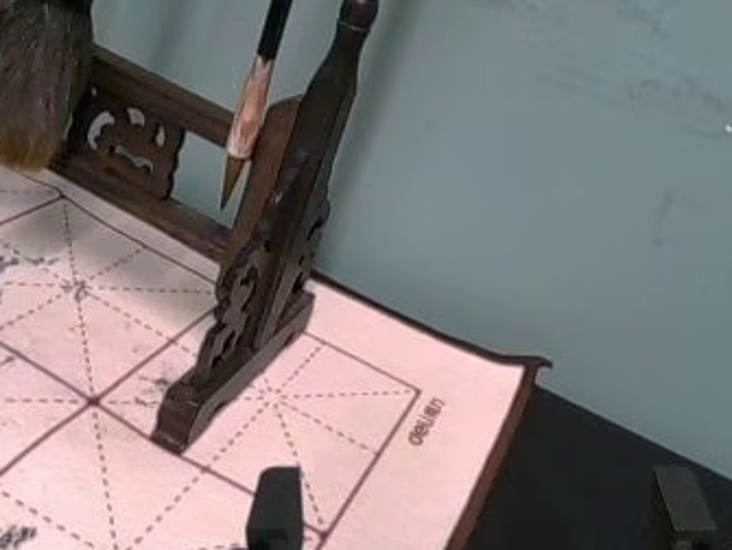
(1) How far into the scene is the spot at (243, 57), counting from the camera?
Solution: About 16.6 inches
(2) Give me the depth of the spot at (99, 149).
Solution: About 13.6 inches
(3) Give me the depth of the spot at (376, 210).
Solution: About 16.8 inches
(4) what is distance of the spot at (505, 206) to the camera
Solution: About 16.0 inches
